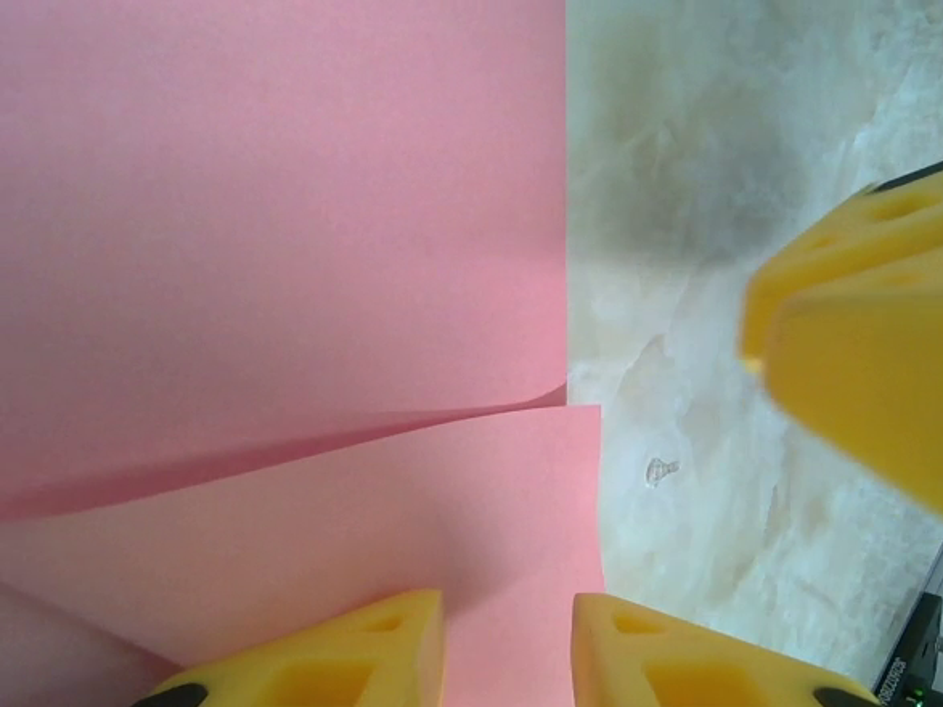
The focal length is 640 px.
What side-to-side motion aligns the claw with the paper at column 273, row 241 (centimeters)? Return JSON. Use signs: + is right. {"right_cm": -2.8}
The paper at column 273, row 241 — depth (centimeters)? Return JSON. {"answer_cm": 7.4}
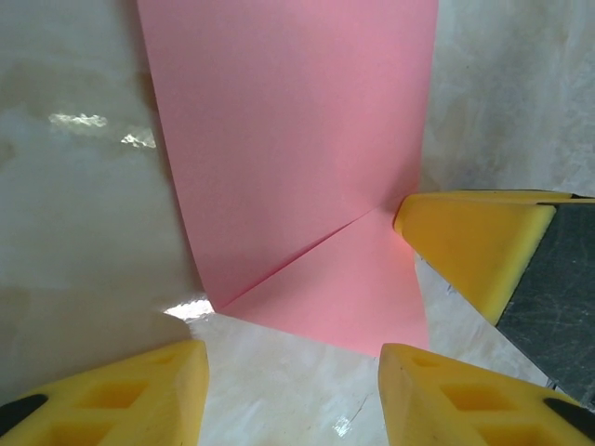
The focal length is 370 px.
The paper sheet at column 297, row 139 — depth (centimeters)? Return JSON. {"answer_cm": 9.8}
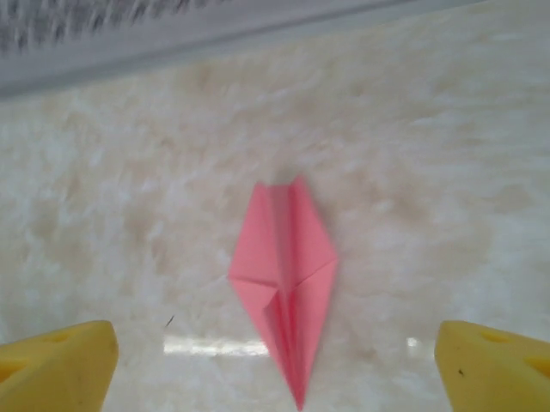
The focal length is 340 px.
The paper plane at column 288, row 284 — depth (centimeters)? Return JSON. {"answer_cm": 30.6}
